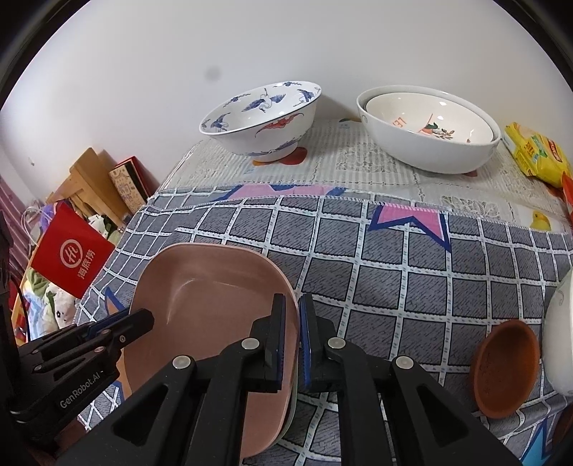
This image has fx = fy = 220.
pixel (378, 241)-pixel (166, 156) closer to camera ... Pixel (378, 241)
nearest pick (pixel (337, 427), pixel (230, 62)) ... Pixel (337, 427)
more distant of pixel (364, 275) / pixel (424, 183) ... Pixel (424, 183)
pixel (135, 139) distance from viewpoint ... 0.47 m
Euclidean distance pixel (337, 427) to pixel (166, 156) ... 0.66 m
